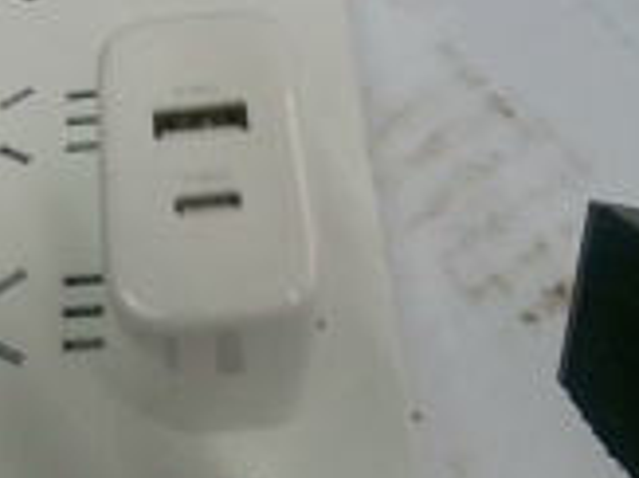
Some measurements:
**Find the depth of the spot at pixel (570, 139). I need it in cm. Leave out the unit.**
21

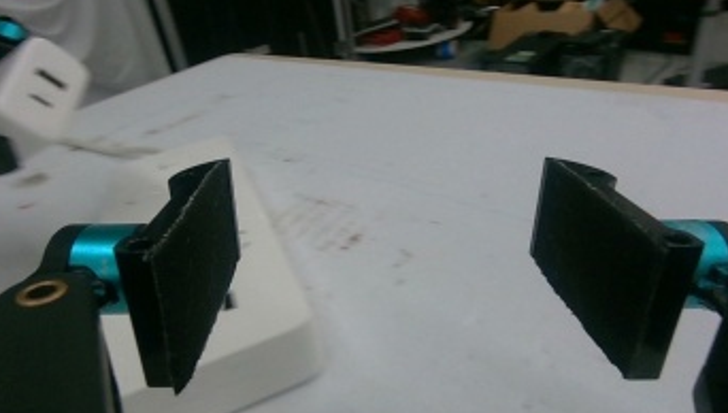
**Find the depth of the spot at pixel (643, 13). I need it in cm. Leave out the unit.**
237

